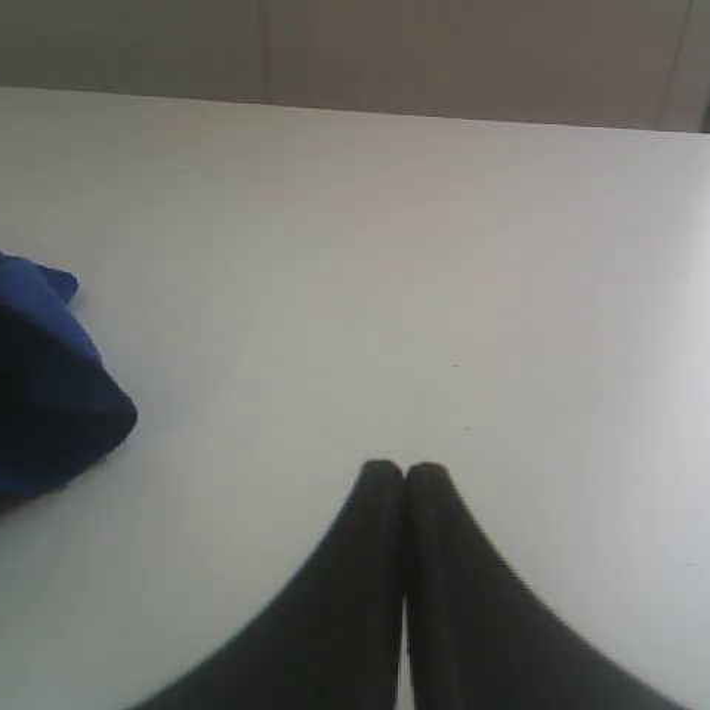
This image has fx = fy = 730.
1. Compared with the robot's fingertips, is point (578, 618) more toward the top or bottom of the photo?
Bottom
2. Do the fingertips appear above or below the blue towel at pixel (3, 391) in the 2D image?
Below
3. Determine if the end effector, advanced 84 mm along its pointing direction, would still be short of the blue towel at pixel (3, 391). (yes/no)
Yes
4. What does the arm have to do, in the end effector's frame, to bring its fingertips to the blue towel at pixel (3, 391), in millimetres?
170 mm to the left, 67 mm down, 190 mm forward
